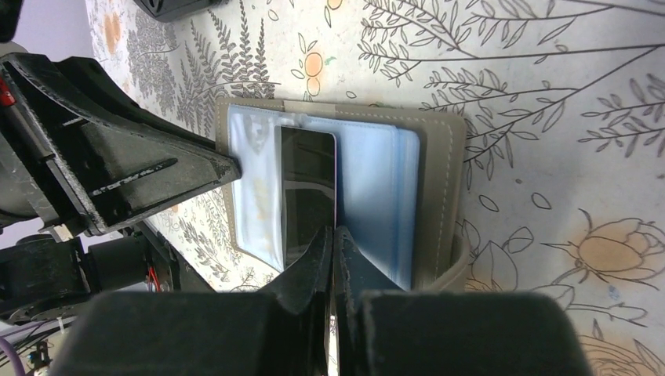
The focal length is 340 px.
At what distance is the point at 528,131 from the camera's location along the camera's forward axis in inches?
3.86

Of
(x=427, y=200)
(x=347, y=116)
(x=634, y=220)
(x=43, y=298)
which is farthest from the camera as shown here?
(x=43, y=298)

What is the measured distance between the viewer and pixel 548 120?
94mm

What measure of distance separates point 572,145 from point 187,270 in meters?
0.360

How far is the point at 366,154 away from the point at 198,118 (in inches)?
7.32

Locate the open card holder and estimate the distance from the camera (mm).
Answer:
(376, 188), 132 mm

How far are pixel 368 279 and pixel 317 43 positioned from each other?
4.51 inches

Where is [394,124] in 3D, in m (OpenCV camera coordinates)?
(0.022, -0.025, 0.126)

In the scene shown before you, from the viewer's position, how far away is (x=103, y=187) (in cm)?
18.9

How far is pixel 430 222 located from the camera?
0.123 m

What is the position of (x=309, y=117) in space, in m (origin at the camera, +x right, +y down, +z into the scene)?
(-0.012, -0.034, 0.154)

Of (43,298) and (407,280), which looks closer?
(407,280)

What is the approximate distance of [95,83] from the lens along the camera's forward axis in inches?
8.04

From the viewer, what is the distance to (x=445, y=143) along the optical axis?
114 millimetres

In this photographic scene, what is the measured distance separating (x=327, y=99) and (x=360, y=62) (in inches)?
0.98

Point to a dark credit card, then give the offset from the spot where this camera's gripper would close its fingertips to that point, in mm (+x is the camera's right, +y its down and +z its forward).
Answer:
(307, 188), offset (-12, -20, 11)

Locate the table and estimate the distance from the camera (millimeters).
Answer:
[550,117], 93 millimeters

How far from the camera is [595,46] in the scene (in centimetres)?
8.3

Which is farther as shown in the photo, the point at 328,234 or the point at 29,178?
the point at 29,178

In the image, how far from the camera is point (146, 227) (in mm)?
448
